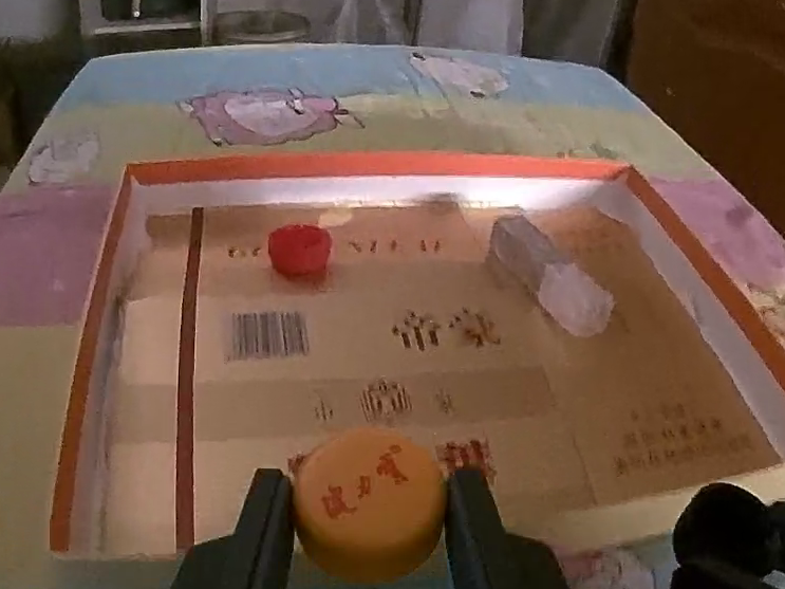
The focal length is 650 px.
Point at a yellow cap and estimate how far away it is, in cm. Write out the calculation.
Location: (370, 494)
Edge pixels: (369, 428), (369, 582)
Apparent size = 582 - 428 = 154 px
Actual size ~ 2.9 cm
Depth = focal length * actual size / apparent size = 650 * 2.9 / 154 = 12.2 cm
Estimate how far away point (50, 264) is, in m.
0.30
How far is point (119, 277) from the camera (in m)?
0.28
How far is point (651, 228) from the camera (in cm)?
34.9
